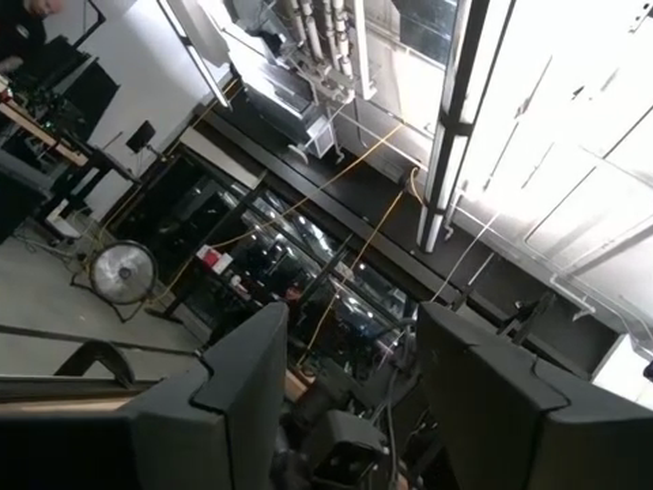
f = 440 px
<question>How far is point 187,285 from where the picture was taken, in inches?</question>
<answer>206.0</answer>
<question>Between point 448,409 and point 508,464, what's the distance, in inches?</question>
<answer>0.8</answer>
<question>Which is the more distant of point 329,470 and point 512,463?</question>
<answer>point 329,470</answer>
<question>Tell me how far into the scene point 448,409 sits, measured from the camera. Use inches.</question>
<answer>3.4</answer>
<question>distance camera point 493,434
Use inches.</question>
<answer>2.8</answer>
